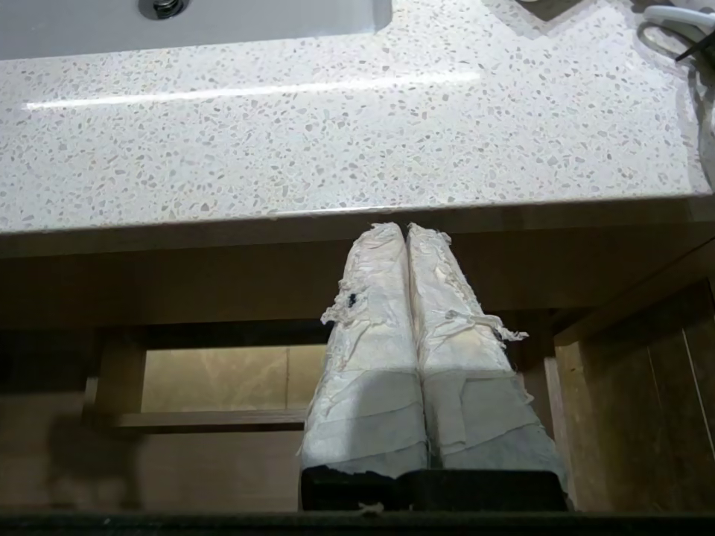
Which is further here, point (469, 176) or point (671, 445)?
point (671, 445)

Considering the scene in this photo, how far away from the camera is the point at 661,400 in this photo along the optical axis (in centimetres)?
55.5

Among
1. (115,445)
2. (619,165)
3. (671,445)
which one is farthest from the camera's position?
(115,445)

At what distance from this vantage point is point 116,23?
497mm

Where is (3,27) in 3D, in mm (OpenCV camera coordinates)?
(-371, -253, 494)

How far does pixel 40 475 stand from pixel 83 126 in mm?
697

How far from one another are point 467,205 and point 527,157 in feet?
0.142

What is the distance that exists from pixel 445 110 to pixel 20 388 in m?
0.845

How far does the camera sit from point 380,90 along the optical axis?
268 mm

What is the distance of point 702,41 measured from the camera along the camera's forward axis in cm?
24.9

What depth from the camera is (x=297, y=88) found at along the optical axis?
0.272 m

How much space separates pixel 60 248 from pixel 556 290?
0.414m

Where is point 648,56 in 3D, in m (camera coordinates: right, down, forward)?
(0.166, -0.121, 0.265)

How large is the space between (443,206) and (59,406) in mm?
783

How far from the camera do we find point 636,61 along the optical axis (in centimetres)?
26.5

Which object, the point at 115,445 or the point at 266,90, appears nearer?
the point at 266,90

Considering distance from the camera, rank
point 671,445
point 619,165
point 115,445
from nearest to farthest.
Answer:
point 619,165 < point 671,445 < point 115,445

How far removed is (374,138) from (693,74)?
7.23 inches

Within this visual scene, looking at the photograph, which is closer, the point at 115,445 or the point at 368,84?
the point at 368,84

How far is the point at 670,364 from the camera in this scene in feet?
1.742

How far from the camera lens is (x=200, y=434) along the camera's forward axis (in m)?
0.735

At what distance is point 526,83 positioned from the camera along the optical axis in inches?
10.36

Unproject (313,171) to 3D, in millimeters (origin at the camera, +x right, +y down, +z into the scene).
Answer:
(-23, -51, 251)
